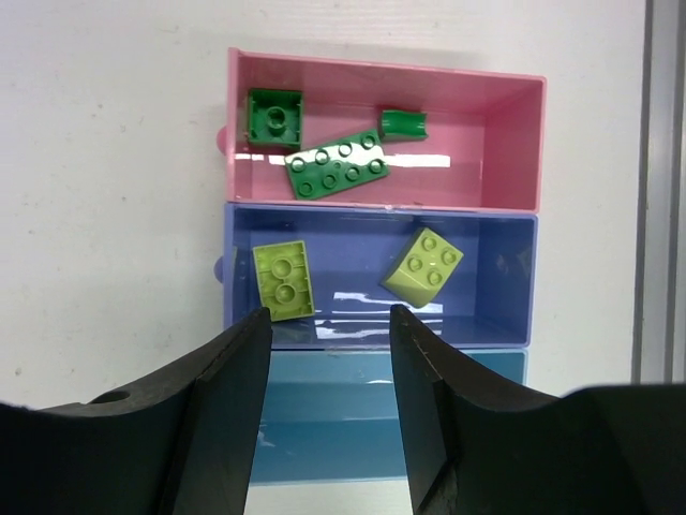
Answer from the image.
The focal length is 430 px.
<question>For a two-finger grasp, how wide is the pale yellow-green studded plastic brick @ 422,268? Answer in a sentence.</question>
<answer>A gripper closing on the pale yellow-green studded plastic brick @ 422,268 needs an opening of about 3.3 centimeters.</answer>
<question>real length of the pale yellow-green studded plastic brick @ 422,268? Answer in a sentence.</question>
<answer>In the real world, the longest dimension of the pale yellow-green studded plastic brick @ 422,268 is about 4.8 centimeters.</answer>
